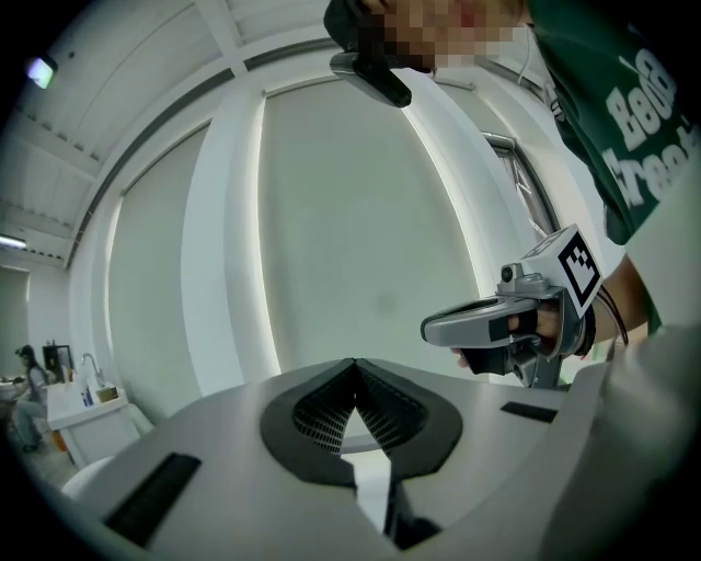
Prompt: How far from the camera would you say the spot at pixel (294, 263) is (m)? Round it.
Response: About 0.54 m

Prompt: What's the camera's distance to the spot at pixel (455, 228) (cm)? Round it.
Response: About 52 cm

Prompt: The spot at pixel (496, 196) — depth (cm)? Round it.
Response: About 35 cm

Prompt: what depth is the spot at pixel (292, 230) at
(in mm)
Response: About 552 mm

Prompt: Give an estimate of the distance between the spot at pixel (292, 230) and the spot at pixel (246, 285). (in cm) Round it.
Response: About 24 cm

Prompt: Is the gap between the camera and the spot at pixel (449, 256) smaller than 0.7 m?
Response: Yes

